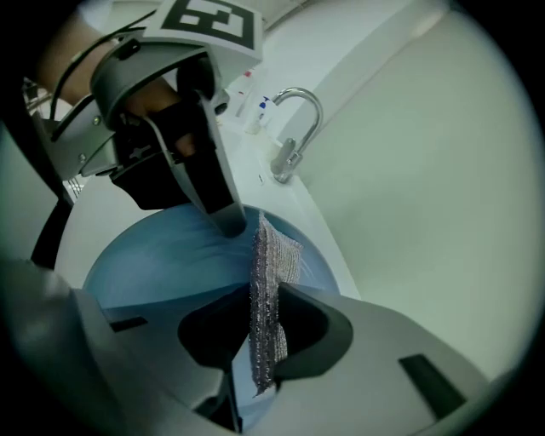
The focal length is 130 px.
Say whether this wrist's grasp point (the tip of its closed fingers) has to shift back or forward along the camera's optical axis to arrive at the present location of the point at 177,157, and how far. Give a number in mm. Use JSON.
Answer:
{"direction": "back", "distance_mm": 49}

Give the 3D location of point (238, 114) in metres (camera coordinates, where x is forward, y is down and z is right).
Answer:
(1.061, -1.037, -0.298)

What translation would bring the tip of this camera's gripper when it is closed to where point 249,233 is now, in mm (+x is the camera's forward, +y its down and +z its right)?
(15, -38, -12)

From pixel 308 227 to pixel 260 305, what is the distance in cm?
30.3

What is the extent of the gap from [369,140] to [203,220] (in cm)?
56.2

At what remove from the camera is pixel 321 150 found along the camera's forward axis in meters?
0.52

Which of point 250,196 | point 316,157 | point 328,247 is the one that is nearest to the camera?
point 328,247

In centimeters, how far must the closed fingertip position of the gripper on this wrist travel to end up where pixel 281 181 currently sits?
35.2

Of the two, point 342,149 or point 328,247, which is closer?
point 328,247

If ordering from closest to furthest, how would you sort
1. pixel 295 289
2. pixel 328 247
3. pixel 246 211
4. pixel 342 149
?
1. pixel 295 289
2. pixel 246 211
3. pixel 328 247
4. pixel 342 149

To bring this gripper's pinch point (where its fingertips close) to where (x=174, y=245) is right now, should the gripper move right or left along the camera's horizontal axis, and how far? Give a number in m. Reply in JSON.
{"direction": "left", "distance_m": 0.070}

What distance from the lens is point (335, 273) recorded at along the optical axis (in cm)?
29.3

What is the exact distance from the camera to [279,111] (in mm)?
534

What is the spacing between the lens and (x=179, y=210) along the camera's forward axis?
87 mm

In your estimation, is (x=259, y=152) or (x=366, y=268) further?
(x=259, y=152)

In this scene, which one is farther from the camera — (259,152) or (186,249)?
(259,152)

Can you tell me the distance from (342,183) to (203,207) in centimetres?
49.5

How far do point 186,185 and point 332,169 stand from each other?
537mm

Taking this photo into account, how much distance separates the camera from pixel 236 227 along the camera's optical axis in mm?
105

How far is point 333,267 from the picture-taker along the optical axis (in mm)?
299

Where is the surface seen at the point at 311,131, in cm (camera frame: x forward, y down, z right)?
(30.1, -23.6, 11.5)

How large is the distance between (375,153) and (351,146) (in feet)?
0.33

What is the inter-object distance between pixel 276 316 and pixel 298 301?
27 mm

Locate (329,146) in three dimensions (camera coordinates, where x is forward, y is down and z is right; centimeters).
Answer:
(48.6, -31.0, 26.2)

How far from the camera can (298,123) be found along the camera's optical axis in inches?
19.71

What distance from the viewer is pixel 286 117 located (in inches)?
19.38

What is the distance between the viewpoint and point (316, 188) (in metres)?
0.53
